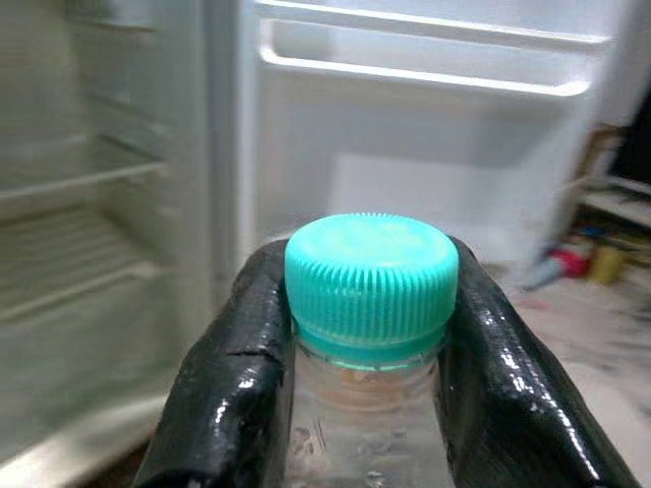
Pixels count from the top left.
[request] Is the teal cap at pixel <369, 281> nearer to the camera than point <129, 272>, or the other way round?
[reply] The teal cap at pixel <369, 281>
[request] From the teal cap at pixel <369, 281>, how far is point <344, 280> (cm)?
[reply] 0.4 centimetres
[request] how far away is point <519, 196> from the camera in this shot
In cm, please.
[reply] 50.0 centimetres
[request] Give me the direct distance from point <53, 338> to point <129, 272>. In cm, please.
[reply] 12.7 centimetres
[request] For point <420, 112> and point <344, 280>, whose distance to the camera is larger?
[reply] Point <420, 112>
[request] How far is point <53, 338> from where the picture was taken (cm)?
[reply] 55.8 centimetres
[request] Checking: how far is point <383, 383> from my camera right now (cm)?
[reply] 7.1 centimetres
